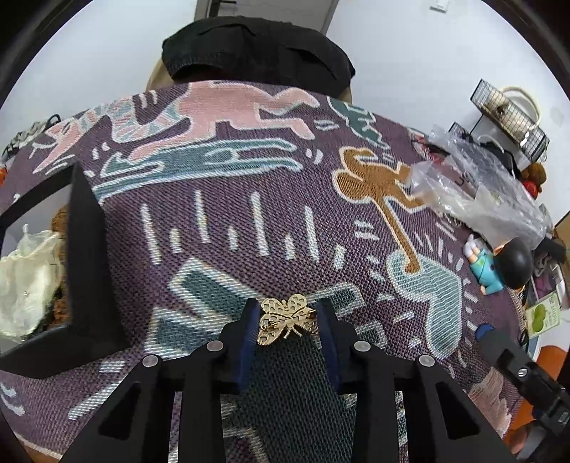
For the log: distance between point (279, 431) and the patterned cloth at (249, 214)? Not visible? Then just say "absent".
16cm

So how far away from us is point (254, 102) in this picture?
26cm

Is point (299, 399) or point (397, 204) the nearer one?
point (299, 399)

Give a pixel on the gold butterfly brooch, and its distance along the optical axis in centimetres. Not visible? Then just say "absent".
(288, 320), 13cm

